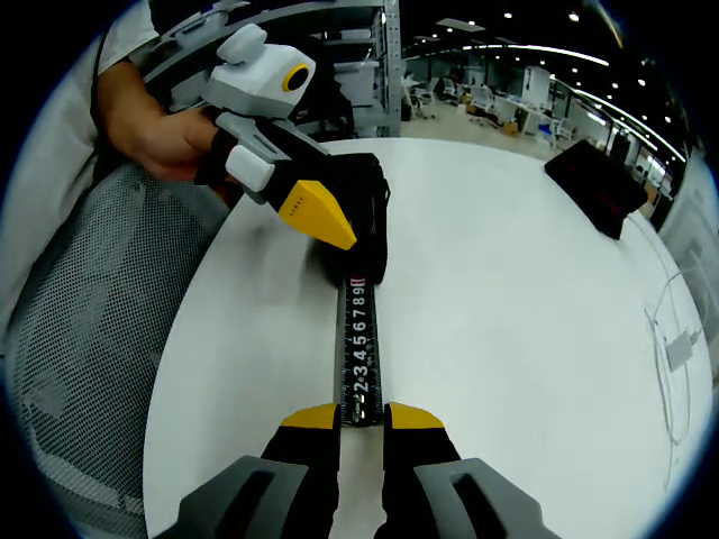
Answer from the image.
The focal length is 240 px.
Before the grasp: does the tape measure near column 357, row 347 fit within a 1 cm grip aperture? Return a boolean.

false

